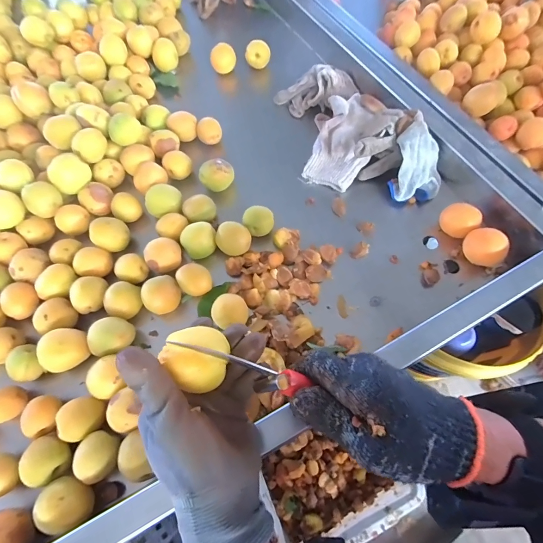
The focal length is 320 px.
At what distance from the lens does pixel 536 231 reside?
372 mm

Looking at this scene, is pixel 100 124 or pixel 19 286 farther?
pixel 100 124

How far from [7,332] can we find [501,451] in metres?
0.46

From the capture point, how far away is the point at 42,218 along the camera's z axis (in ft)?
1.36

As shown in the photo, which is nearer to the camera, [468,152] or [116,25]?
[468,152]

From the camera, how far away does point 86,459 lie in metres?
0.29

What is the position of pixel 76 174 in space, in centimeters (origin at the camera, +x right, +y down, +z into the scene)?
(-25.7, -12.8, 42.5)

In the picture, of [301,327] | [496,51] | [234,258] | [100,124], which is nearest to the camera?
[301,327]

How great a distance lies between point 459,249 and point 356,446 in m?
0.31

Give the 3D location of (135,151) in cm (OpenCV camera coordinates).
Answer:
(-19.4, -17.1, 45.9)

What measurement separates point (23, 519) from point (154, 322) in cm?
20.2

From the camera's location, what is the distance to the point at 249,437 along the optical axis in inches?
9.29

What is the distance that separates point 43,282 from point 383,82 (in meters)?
0.55

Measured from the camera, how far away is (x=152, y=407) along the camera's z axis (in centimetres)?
19.6

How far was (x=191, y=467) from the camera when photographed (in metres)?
0.19

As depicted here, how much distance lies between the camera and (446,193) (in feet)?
1.53

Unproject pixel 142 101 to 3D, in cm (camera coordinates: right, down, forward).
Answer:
(-20.6, -27.1, 51.3)

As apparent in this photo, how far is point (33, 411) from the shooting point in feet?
1.03

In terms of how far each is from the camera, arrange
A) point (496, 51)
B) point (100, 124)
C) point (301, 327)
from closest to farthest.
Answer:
1. point (301, 327)
2. point (100, 124)
3. point (496, 51)

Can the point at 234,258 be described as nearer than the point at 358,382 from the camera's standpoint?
No

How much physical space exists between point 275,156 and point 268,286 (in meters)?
0.28

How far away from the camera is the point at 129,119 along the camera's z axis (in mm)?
449

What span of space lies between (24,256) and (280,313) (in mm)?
311
